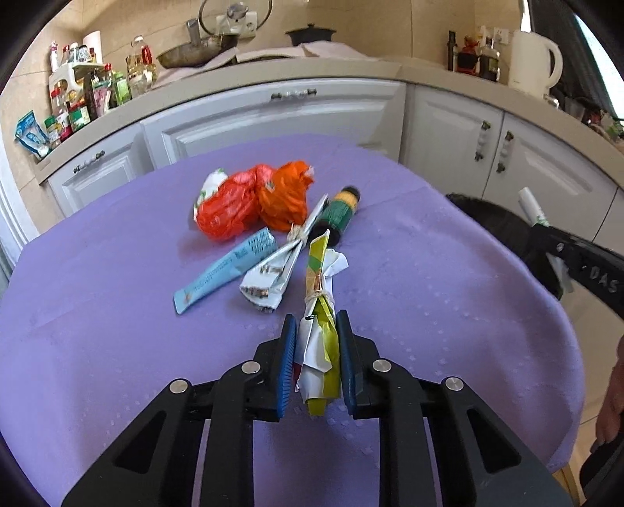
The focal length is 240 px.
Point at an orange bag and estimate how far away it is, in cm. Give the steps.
Pixel: (282, 196)
Endpoints: (258, 190), (305, 198)
Size in the image = √((305 - 258)² + (198 - 190)²) = 48 px
Physical size ≈ 3.9 cm
Depth = focal length · physical size / size in the image = 240 · 3.9 / 48 = 19.5 cm
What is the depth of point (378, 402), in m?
0.063
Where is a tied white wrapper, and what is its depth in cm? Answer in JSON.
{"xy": [311, 347], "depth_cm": 9.6}
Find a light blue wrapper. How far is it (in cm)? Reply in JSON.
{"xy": [258, 245], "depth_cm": 16.1}
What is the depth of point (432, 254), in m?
0.172
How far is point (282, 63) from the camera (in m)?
0.451
